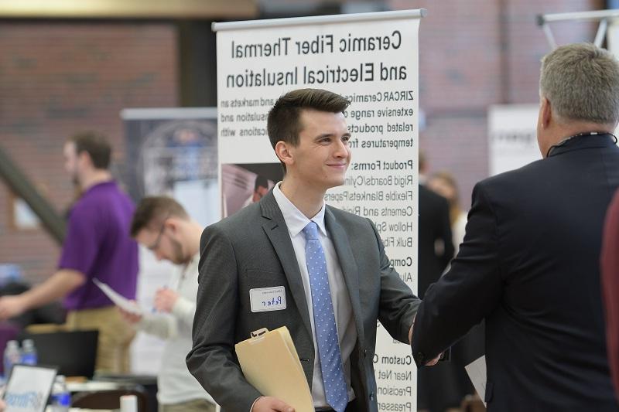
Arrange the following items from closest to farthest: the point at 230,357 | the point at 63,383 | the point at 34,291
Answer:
the point at 230,357
the point at 63,383
the point at 34,291

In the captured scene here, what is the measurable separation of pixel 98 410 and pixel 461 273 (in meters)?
3.54

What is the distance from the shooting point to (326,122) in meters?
4.39

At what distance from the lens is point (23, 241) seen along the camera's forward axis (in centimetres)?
1768

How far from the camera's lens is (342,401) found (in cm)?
418

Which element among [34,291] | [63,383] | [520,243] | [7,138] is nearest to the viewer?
[520,243]

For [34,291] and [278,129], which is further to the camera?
[34,291]

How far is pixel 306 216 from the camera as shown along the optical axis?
4.37 metres

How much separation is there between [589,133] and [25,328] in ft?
30.4

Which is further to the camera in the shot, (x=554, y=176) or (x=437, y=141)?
(x=437, y=141)

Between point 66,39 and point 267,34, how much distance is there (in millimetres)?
11989

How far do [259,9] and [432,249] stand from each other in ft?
22.3

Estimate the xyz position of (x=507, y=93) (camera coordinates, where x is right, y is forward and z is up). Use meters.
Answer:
(2.24, 17.99, 1.27)

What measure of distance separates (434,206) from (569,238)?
6904 millimetres

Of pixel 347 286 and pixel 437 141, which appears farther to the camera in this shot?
pixel 437 141

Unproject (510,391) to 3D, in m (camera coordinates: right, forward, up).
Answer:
(0.46, 3.61, -0.42)

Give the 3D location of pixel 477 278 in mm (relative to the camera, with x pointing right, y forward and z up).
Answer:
(372, 3545, -162)

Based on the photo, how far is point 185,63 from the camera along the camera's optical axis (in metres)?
16.5

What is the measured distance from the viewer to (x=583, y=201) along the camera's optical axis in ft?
11.4

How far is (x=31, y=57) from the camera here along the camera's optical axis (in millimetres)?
17807

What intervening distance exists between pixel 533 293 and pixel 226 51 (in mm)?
3000

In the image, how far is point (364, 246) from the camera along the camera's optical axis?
4.48 m

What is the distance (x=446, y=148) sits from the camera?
59.3 ft
